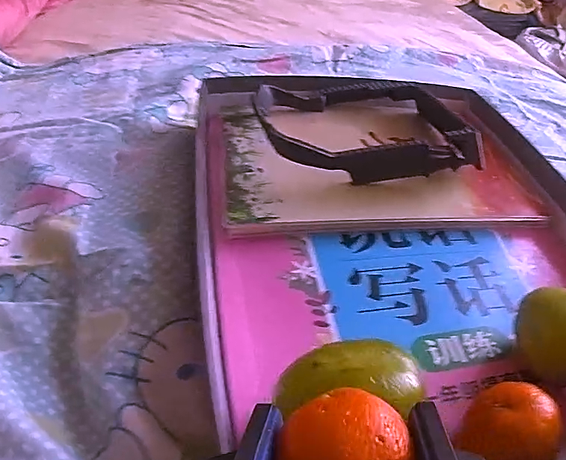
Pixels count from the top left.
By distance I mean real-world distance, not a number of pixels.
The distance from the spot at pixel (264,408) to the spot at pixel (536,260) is 20.3 centimeters.
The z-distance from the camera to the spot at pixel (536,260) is 24.1 centimeters.
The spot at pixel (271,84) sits 34.1 centimeters from the camera.
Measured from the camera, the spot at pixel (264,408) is 11.3 centimeters away.
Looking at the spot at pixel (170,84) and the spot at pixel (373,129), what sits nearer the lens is the spot at pixel (373,129).
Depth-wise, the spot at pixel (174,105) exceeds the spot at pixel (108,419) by 19.6 centimeters.
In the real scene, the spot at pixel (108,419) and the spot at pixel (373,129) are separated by 25.9 centimeters, point to point.
